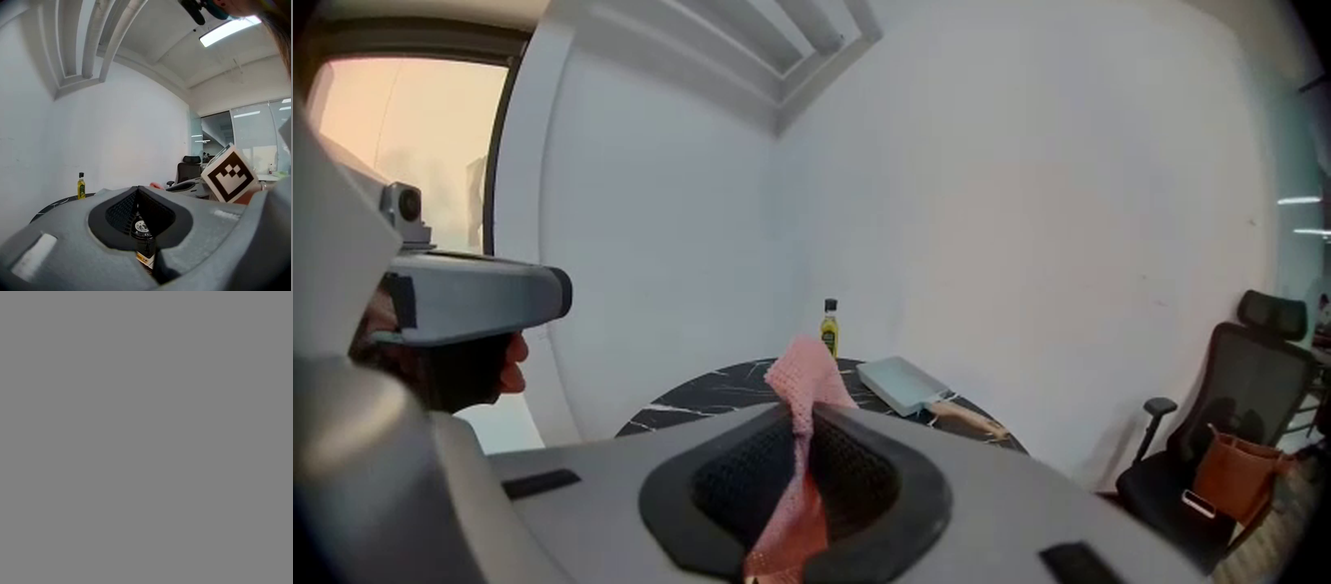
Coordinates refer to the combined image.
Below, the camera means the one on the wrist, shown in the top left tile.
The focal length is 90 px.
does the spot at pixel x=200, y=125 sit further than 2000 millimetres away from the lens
Yep.
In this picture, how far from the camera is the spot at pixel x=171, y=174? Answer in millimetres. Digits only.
1607
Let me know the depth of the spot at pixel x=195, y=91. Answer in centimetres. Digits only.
258
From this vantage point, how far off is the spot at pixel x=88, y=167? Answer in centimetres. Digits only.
83
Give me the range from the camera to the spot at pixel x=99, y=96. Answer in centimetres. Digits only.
93
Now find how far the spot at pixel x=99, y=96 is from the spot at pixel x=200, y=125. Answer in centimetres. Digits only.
290
